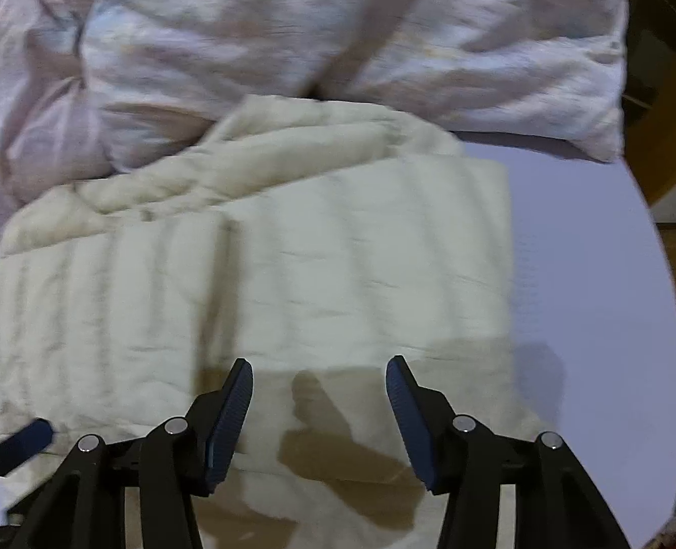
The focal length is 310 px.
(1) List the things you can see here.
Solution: Cream quilted fabric, pale patterned fabric, a lavender surface and black gripper fingers.
(2) does the surface at [274, 262] sit further than 0.4 m away from the lens
Answer yes or no.
Solution: No
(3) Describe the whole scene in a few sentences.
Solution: A cream-coloured, quilted piece of fabric lies partly folded on a smooth pale lavender surface. Soft, patterned fabric in pale colours is bunched up behind it. Black gripper fingers reach in from the bottom of the view and cast shadows on the quilted fabric.
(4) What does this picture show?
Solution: It shows black gripper fingers held over a folded, cream-coloured quilted fabric on a pale lavender surface.
(5) Estimate the distance from the camera to the point at [583, 271]. Answer in m. Answer in a sentence.
Solution: Seen from the camera, the point at [583, 271] lies at a depth of 0.203 m.
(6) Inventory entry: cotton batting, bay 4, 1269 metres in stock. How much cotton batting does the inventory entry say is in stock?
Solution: The entry lists 1269 metres of cotton batting in stock.
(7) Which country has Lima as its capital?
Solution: Peru
(8) What distance is the surface at [230, 98] from the camera at? Answer in m. Answer in a sentence.
Solution: In camera coordinates, the surface at [230, 98] has a depth of 0.215 m.
